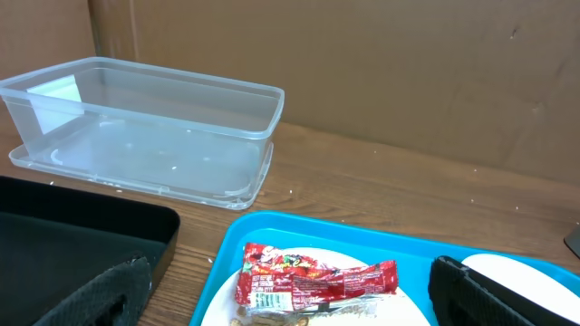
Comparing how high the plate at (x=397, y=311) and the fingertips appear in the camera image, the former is lower.
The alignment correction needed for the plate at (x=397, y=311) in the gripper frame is 94 millimetres right and 157 millimetres down.
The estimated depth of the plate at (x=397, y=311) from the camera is 256 millimetres.
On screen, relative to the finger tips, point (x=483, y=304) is lower.
